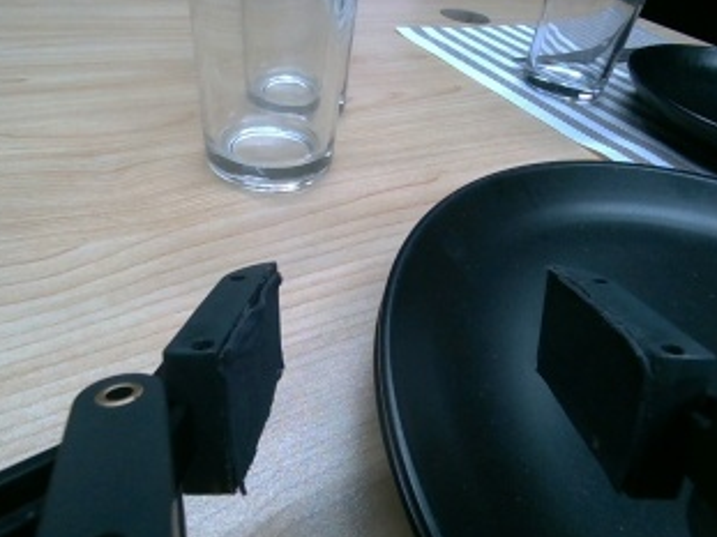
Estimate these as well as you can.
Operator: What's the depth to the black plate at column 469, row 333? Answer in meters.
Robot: It's roughly 0.147 m from the lens.
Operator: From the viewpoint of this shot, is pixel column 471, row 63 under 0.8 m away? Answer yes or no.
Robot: Yes
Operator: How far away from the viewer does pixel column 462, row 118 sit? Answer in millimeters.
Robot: Roughly 299 mm.
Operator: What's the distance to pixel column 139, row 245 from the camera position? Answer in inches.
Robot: Roughly 7.1 in.
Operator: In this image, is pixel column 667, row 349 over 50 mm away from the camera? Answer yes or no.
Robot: Yes
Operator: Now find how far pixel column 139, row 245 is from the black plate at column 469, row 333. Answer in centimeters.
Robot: 12.0 cm
